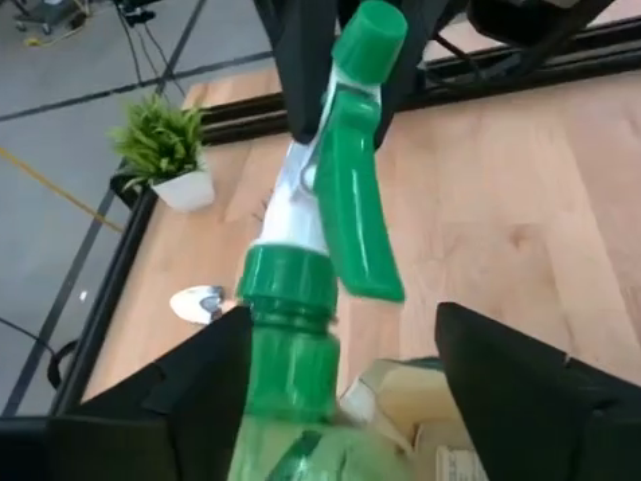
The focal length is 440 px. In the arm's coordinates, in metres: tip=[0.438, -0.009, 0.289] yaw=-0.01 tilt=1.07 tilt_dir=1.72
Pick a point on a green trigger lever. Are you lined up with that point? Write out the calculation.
Green trigger lever: at (354, 211)
Where the gripper would land, going straight down: (340, 319)
Offset right in the picture ≈ 0.010 m
Offset up in the picture ≈ 0.004 m
Picture right, in the arm's axes = (cos(yaw), sin(yaw)) = (cos(-0.01), sin(-0.01)) = (1.000, -0.010)
Picture up, in the arm's axes = (-sin(yaw), cos(yaw)) = (0.010, 1.000)
Move = offset right · picture right + offset up · picture up = 0.010 · (1.000, -0.010) + 0.004 · (0.010, 1.000) = (0.010, 0.004) m
Goal = tip + move = (0.438, -0.009) + (0.010, 0.004) = (0.448, -0.005) m
Distance to move = √(0.010² + 0.004²) = 0.011 m
Lined up (within 0.02 m)? 0.011 < 0.02, so yes
